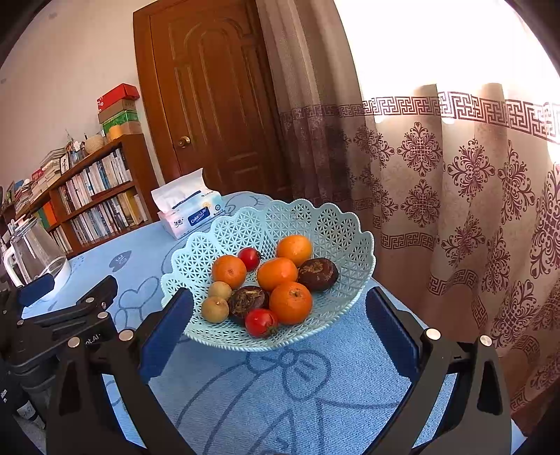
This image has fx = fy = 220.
measured depth of the spot at (378, 201) (millimeters): 671
the spot at (263, 386) camera distance (millimeters): 134
nearer the camera, the spot at (388, 255) or the spot at (394, 338): spot at (394, 338)
distance from the spot at (378, 201) to the spot at (394, 338) (millimeters): 679
